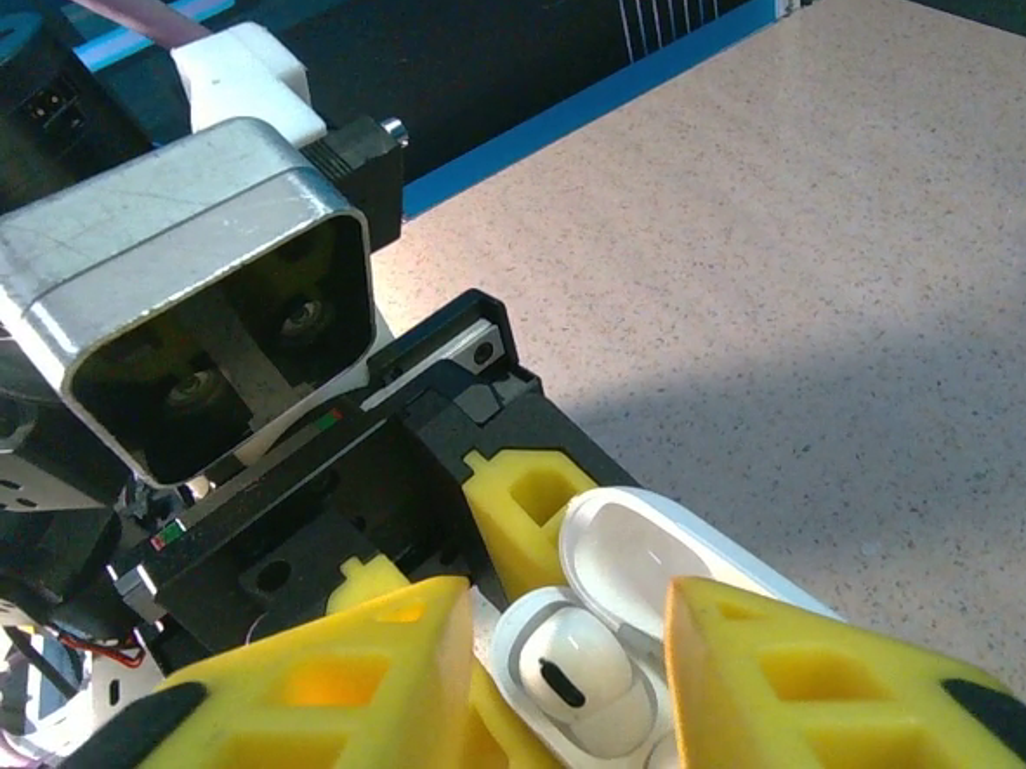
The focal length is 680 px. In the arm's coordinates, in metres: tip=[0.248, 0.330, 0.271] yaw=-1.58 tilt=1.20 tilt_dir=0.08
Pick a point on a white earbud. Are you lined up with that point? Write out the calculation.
White earbud: at (580, 674)
Where the gripper would land if it went straight down: (589, 647)
Offset right in the image ≈ -0.002 m
Offset up in the image ≈ -0.004 m
Image right, in the arm's axes = (cos(yaw), sin(yaw)) = (cos(-1.58), sin(-1.58)) = (-0.009, -1.000)
Image up, in the arm's axes = (-sin(yaw), cos(yaw)) = (1.000, -0.009)
Move = offset right · image right + offset up · image up = -0.002 · (-0.009, -1.000) + (-0.004) · (1.000, -0.009) = (-0.004, 0.002) m
Goal = tip + move = (0.248, 0.330) + (-0.004, 0.002) = (0.244, 0.332) m
Distance to move = √((-0.004)² + 0.002²) = 0.004 m
Lined up (within 0.02 m)? 0.004 < 0.02, so yes
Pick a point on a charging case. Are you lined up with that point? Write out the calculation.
Charging case: at (627, 538)
Where the gripper would land if it went straight down: (589, 647)
Offset right in the image ≈ 0.007 m
Offset up in the image ≈ 0.015 m
Image right, in the arm's axes = (cos(yaw), sin(yaw)) = (cos(-1.58), sin(-1.58)) = (-0.009, -1.000)
Image up, in the arm's axes = (-sin(yaw), cos(yaw)) = (1.000, -0.009)
Move = offset right · image right + offset up · image up = 0.007 · (-0.009, -1.000) + 0.015 · (1.000, -0.009) = (0.015, -0.007) m
Goal = tip + move = (0.248, 0.330) + (0.015, -0.007) = (0.263, 0.323) m
Distance to move = √(0.015² + (-0.007)²) = 0.017 m
Lined up (within 0.02 m)? 0.017 < 0.02, so yes
